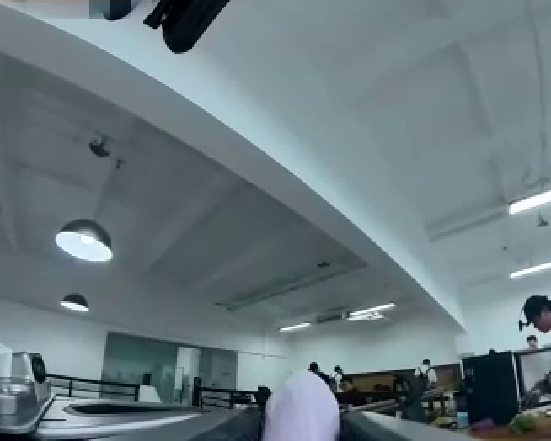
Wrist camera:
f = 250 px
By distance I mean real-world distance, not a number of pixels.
<question>Judging from the image, how far is the spot at <479, 426> from the spot at <401, 261>?</question>
<answer>Roughly 1.52 m.</answer>
<question>How much distance separates the camera from the spot at <241, 399>?</question>
<answer>Close to 4.66 m.</answer>
<question>Work out how far the spot at <211, 73> is from the camera's viewpoint.</question>
<answer>About 1.29 m.</answer>
<question>Tell me how far it is between the spot at <241, 399> and the spot at <411, 201>.</question>
<answer>The distance is about 5.17 m.</answer>
<question>What's the camera-distance offset of the spot at <411, 201> beyond the spot at <479, 426>?</question>
<answer>2.54 m more distance.</answer>
<question>From the camera, how far is the spot at <246, 148>?</question>
<answer>It's 1.26 m away.</answer>
<question>Which object has the greater depth, the spot at <401, 261> or the spot at <386, 303>?</question>
<answer>That would be the spot at <386, 303>.</answer>
